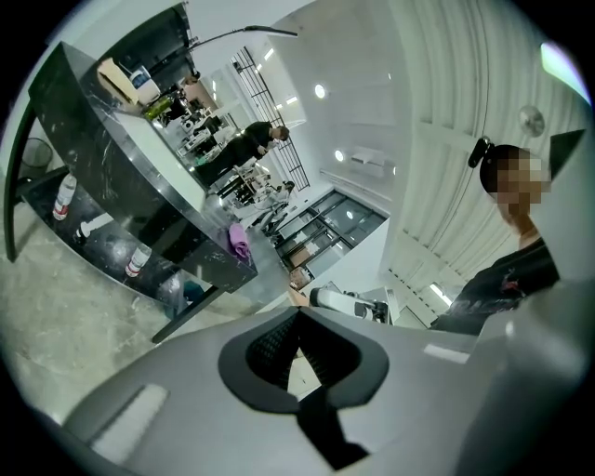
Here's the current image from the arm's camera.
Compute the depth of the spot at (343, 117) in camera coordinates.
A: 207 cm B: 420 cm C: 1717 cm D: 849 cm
B

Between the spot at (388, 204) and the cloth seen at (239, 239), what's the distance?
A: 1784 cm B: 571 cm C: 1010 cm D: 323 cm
B

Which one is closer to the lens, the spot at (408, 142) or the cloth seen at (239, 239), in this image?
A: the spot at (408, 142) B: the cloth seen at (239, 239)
B

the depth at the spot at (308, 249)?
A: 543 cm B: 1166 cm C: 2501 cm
A

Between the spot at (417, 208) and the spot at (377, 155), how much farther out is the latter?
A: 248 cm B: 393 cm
A

